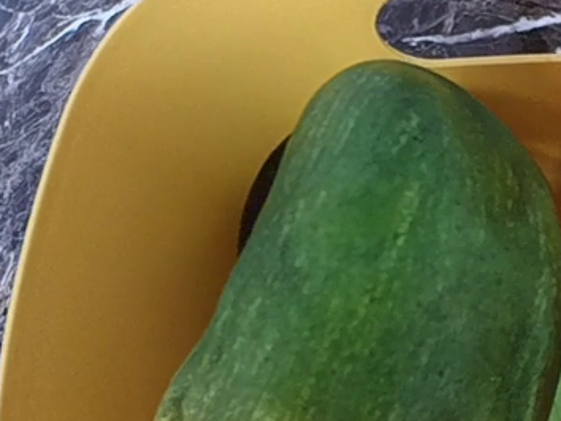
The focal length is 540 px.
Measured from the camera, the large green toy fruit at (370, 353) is 6.9 centimeters away.
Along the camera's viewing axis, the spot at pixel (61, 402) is 11.7 centimeters out.
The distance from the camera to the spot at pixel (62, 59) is 33.9 centimeters.
